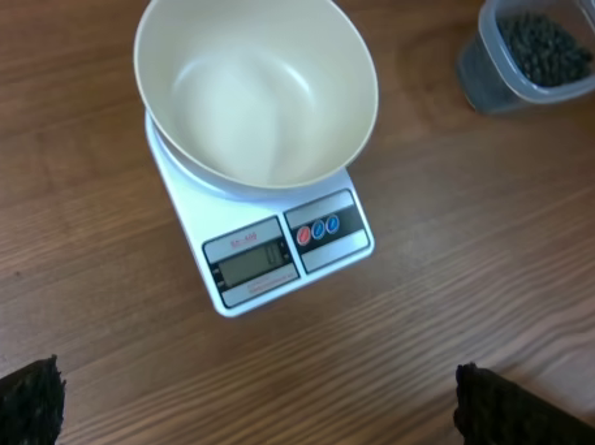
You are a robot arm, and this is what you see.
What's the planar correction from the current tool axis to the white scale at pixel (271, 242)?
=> 3 mm to the right, 85 mm down
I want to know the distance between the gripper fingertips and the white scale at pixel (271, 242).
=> 251 mm
